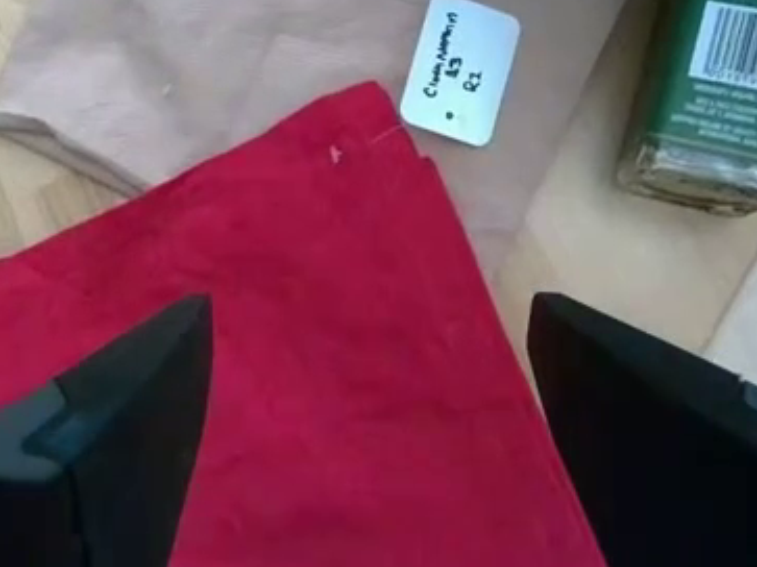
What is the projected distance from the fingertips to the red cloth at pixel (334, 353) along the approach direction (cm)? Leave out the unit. 11.5
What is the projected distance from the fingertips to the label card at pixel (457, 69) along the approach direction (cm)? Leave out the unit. 15.1
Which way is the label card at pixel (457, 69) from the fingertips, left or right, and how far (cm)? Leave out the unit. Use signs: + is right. +4.2
